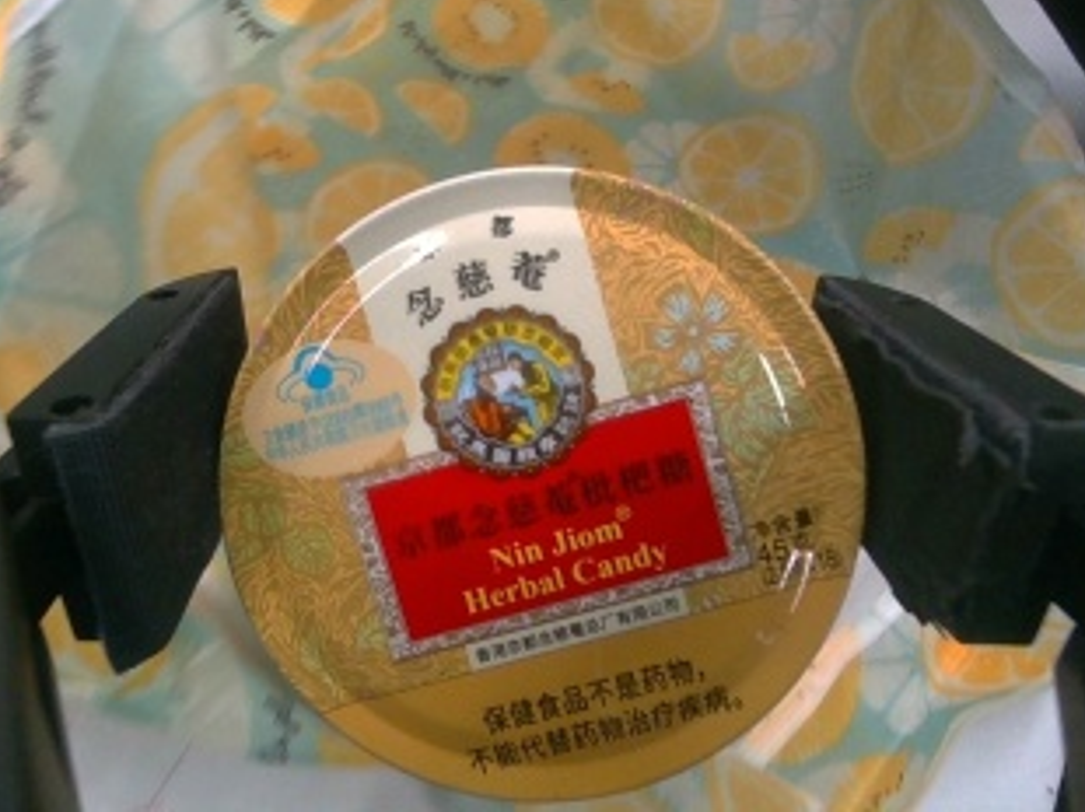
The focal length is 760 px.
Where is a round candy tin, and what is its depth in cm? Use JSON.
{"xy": [540, 470], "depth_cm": 7.6}
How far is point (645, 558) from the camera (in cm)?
7.6
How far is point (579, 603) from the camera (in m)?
0.077
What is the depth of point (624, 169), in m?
0.269
